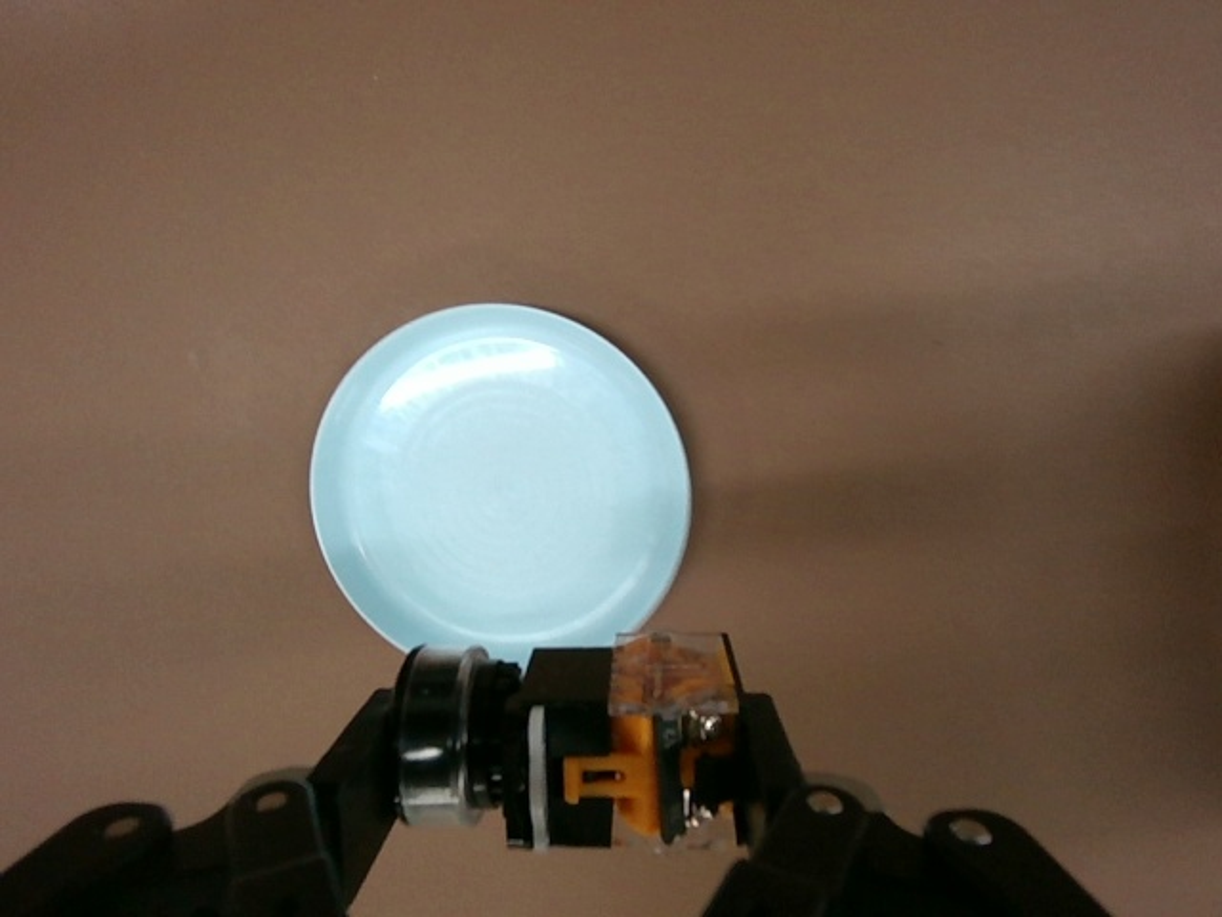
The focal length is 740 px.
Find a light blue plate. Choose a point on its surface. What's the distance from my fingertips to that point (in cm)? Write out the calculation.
Where the fingertips would meet: at (570, 746), depth ≈ 16.4 cm
Light blue plate: at (503, 488), depth ≈ 36.7 cm
Forward = object depth - fingertip depth = 36.7 - 16.4 = 20.3 cm
Right of the fingertips ≈ -4.6 cm
Down from the fingertips ≈ -5.2 cm
Total distance = √(forward² + right² + down²) = √(20.3² + (-4.6)² + (-5.2)²) = 21.5 cm
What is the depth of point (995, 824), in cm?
10.3
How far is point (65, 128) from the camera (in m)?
0.355
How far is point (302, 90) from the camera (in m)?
0.347
